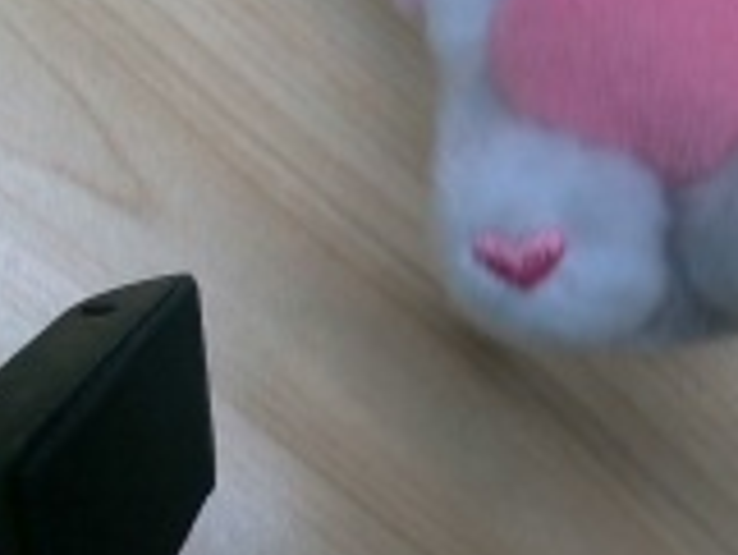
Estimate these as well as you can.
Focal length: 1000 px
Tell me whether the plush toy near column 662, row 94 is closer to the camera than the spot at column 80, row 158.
Yes

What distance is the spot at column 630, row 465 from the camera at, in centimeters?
Around 13.5 cm

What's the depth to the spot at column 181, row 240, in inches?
Around 5.5 in

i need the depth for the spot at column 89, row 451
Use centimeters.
Around 7.7 cm

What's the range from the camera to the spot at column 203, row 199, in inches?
Around 5.5 in

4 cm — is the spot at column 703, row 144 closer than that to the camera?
No

